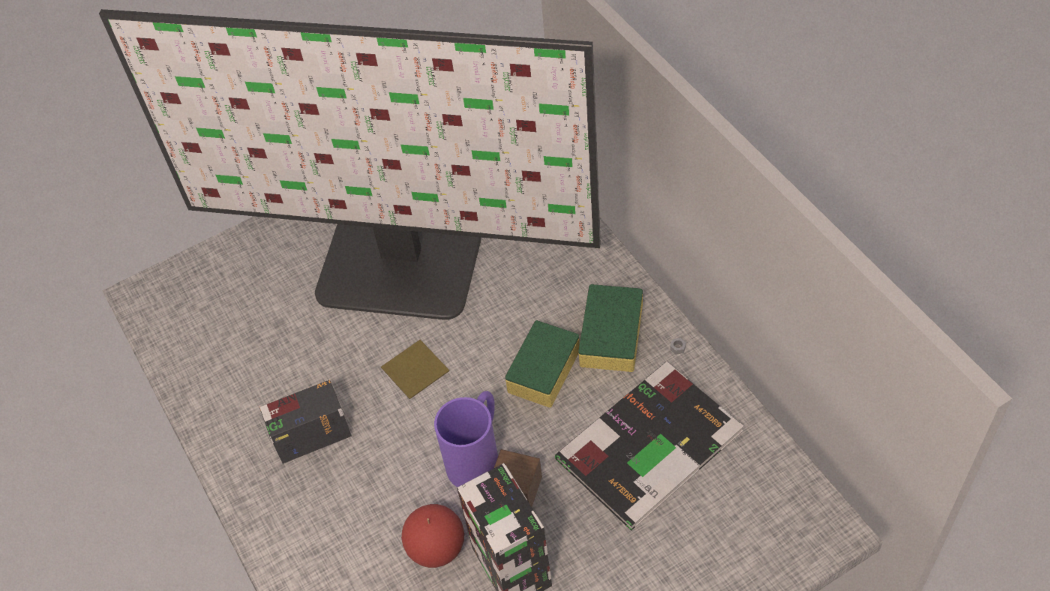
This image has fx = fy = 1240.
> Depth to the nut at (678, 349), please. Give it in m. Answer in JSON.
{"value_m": 1.68}
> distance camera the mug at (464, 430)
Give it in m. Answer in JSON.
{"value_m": 1.60}
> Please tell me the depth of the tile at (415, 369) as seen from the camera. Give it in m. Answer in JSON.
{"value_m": 1.70}
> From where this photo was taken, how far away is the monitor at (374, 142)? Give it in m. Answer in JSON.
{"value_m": 1.59}
